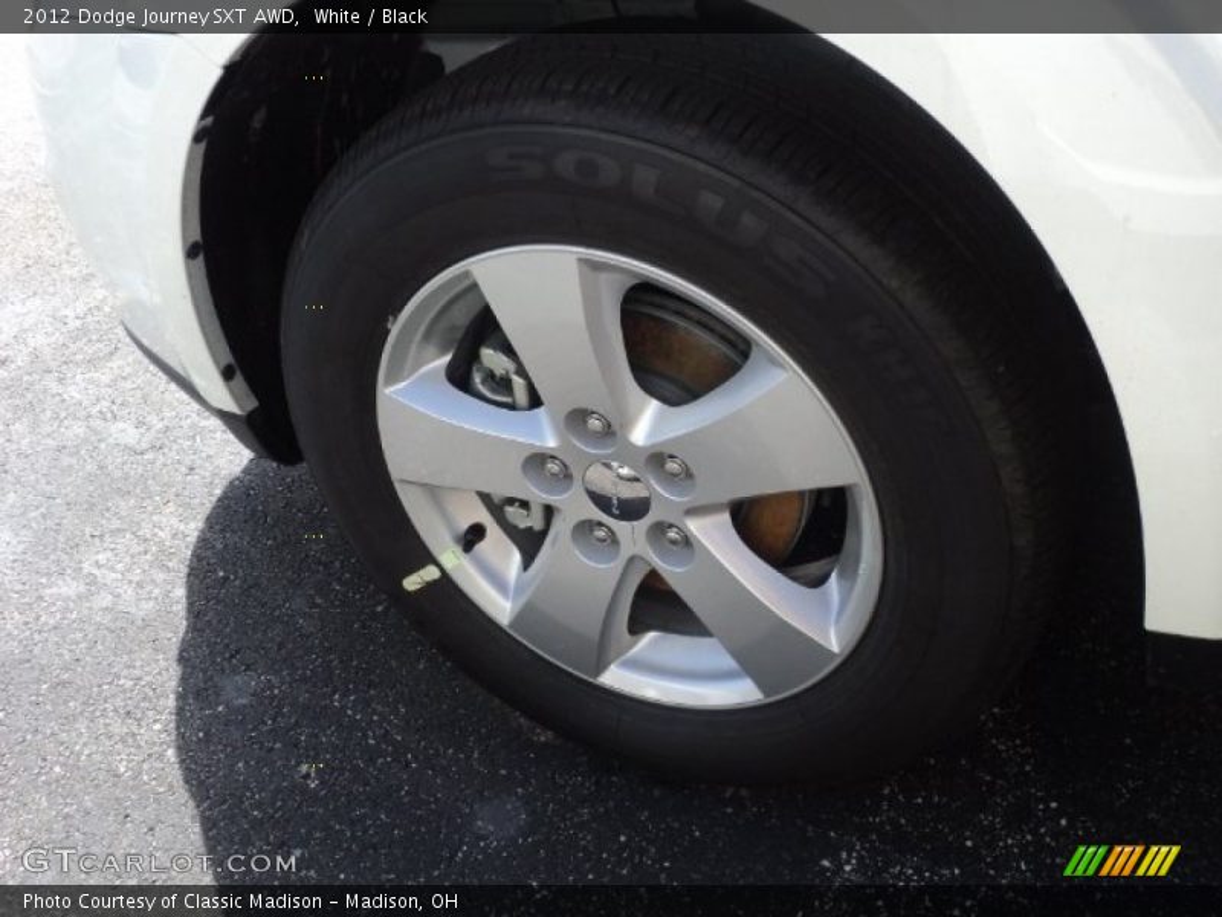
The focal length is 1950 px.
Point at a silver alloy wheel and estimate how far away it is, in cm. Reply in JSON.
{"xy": [625, 485], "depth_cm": 168.4}
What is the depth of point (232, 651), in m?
2.034
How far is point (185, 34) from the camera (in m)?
1.596
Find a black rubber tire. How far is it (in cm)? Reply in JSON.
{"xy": [796, 268], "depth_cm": 147.7}
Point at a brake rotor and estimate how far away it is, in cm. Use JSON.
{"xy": [692, 373], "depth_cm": 165.1}
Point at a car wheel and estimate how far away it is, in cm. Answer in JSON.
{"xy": [674, 408], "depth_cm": 163.2}
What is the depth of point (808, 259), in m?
1.471
